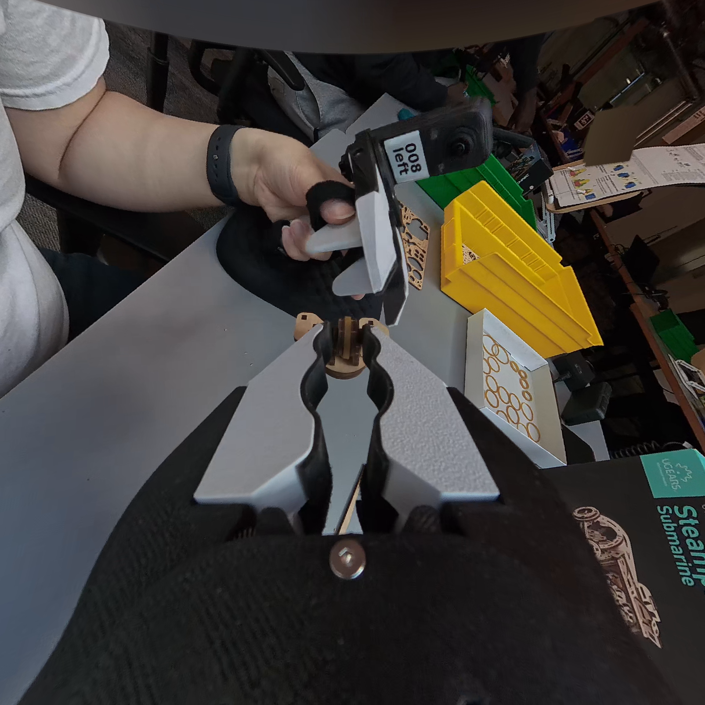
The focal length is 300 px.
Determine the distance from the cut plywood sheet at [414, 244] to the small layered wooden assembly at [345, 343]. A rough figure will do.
about 0.40 metres
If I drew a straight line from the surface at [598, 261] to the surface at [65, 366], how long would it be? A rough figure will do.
about 3.18 metres
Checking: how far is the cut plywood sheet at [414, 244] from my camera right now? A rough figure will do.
about 0.49 metres
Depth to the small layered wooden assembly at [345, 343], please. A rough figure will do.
about 0.15 metres
